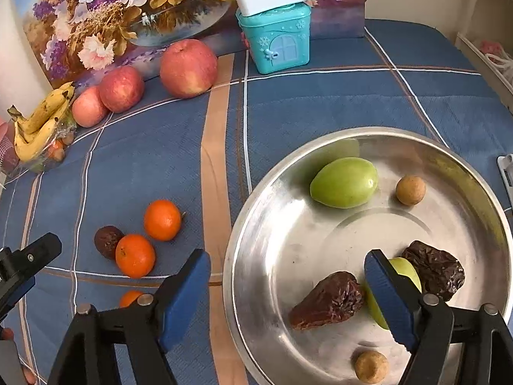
Query: Would the left arm have the shorter reach to the dark wrinkled fruit seen at (x=336, y=298), if arms stood at the photo's left and right edges?
Result: No
Query: Suppose the teal toy house and the dark wrinkled fruit seen at (x=336, y=298) traded spots. Would the teal toy house then be nearer the camera than the dark wrinkled fruit seen at (x=336, y=298)?
Result: Yes
Query: If this image were a map with north pointing up, which of the dark wrinkled fruit seen at (x=336, y=298) or the teal toy house would lie further north?
Result: The teal toy house
Query: Sharing only one half of the picture, right or left, which half would mostly show the green fruit seen at (x=347, y=182)?
Result: Right
